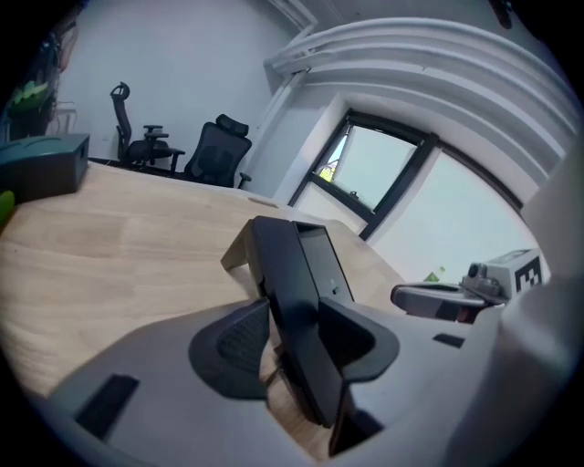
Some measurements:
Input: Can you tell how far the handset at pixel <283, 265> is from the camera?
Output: 10.5 centimeters
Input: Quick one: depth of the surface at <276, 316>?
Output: 9.4 centimeters
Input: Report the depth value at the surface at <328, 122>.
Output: 115.0 centimeters
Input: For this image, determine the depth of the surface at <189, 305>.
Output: 10.8 centimeters
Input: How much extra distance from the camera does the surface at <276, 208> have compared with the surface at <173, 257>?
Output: 32.8 centimeters
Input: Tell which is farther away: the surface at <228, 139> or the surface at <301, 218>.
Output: The surface at <228, 139>
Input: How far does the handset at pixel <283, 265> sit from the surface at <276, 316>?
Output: 3.9 centimeters
